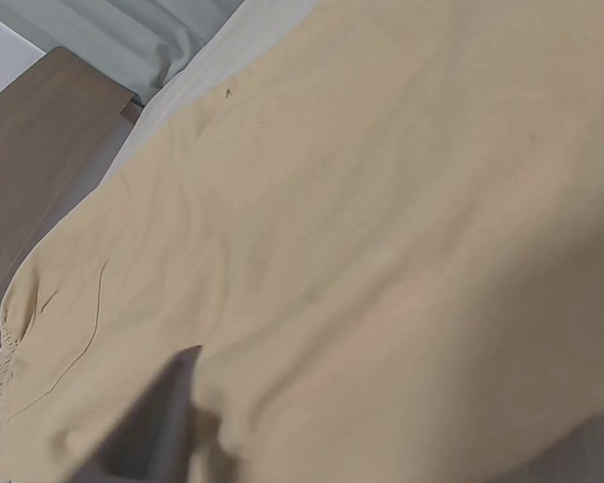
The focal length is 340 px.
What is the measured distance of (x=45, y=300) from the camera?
0.291m

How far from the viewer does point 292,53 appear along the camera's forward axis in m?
0.224

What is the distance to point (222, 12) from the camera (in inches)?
36.89

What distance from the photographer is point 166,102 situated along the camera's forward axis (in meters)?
0.756

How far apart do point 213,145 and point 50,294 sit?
0.852 ft

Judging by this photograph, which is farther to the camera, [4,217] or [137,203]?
[4,217]

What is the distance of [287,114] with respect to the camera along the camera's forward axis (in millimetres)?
167

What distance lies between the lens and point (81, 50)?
948 mm

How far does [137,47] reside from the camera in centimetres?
98.5

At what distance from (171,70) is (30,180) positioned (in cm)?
64.2

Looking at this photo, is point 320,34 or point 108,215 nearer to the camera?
point 320,34

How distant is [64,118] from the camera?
935mm

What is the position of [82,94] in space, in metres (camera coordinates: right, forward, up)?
(-0.810, 1.005, 0.528)

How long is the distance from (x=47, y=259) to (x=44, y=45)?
4.071 feet

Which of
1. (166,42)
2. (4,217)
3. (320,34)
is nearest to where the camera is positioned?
(320,34)

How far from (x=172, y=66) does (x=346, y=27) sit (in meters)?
1.129

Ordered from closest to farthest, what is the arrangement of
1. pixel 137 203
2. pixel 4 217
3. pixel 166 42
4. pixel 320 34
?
pixel 320 34 → pixel 137 203 → pixel 4 217 → pixel 166 42

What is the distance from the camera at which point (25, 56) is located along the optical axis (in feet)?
2.958

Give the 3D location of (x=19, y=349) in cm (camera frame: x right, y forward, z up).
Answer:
(-28.2, 27.4, -12.8)

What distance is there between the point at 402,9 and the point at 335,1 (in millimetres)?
75

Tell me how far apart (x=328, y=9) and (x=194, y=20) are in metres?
0.995

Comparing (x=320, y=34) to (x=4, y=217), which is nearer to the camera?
(x=320, y=34)

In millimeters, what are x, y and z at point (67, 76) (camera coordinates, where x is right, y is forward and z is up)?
(-873, 971, 600)
